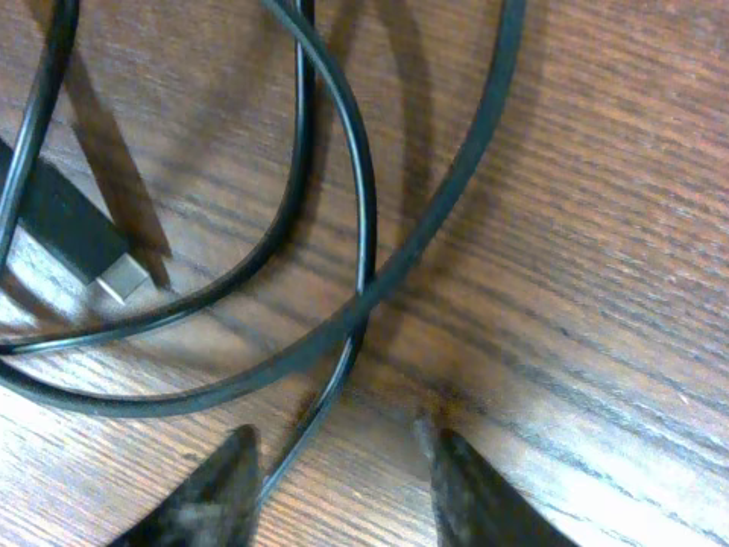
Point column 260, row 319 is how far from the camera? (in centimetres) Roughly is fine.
Approx. 10 cm.
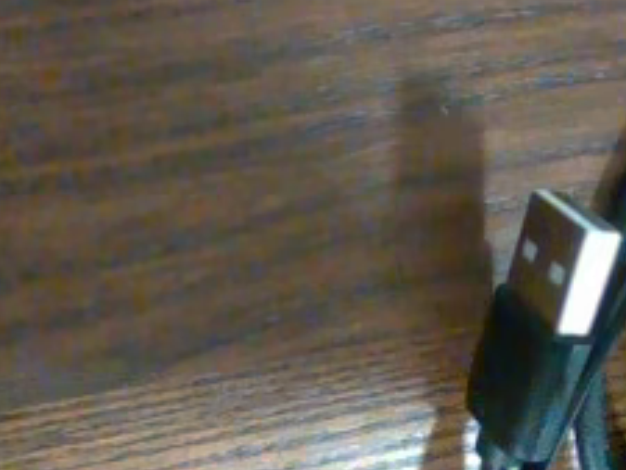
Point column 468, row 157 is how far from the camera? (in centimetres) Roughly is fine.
Approx. 11 cm.
